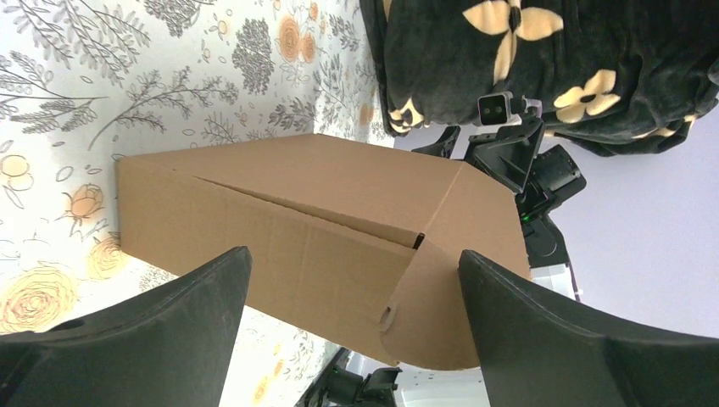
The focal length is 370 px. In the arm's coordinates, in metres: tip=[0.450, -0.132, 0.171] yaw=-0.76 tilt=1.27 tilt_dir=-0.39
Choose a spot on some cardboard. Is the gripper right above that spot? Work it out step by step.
Cardboard: pixel (355, 216)
Where the gripper would land: (355, 253)
Offset right in the picture ≈ 0.023 m
Offset up in the picture ≈ 0.004 m
Picture right, in the arm's axes = (cos(yaw), sin(yaw)) = (cos(-0.76), sin(-0.76)) = (0.725, -0.689)
Picture up, in the arm's axes = (-sin(yaw), cos(yaw)) = (0.689, 0.725)
Move = offset right × picture right + offset up × picture up = 0.023 × (0.725, -0.689) + 0.004 × (0.689, 0.725) = (0.019, -0.013) m
New position = tip + move = (0.450, -0.132) + (0.019, -0.013) = (0.469, -0.145) m
Length of the move = √(0.019² + (-0.013)²) = 0.023 m
Lined up (within 0.02 m)? 0.023 ≥ 0.02, so no
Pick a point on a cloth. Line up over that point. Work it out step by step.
Cloth: pixel (141, 76)
Where the gripper would land: (355, 253)
Offset right in the picture ≈ 0.059 m, after correcting for the viewing angle (in raw pixels, the point is left of the landing spot)
Offset up in the picture ≈ 0.051 m
Picture right, in the arm's axes = (cos(yaw), sin(yaw)) = (cos(-0.76), sin(-0.76)) = (0.725, -0.689)
Picture up, in the arm's axes = (-sin(yaw), cos(yaw)) = (0.689, 0.725)
Move = offset right × picture right + offset up × picture up = 0.059 × (0.725, -0.689) + 0.051 × (0.689, 0.725) = (0.078, -0.004) m
New position = tip + move = (0.450, -0.132) + (0.078, -0.004) = (0.528, -0.136) m
Length of the move = √(0.078² + (-0.004)²) = 0.078 m
Lined up before the move (within 0.02 m)? 0.078 ≥ 0.02, so no
